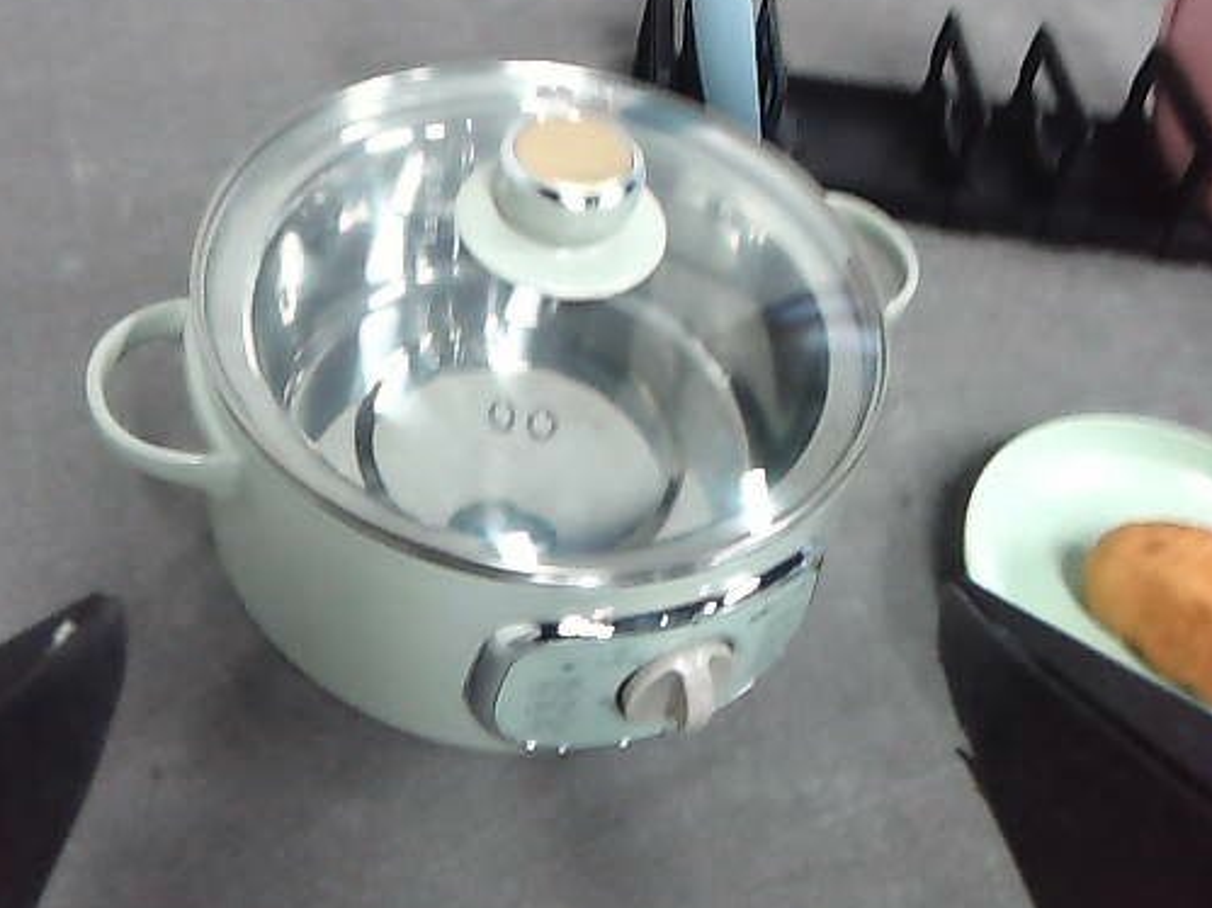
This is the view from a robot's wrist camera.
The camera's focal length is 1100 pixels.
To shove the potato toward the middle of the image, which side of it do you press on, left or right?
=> Right
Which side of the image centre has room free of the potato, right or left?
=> Left
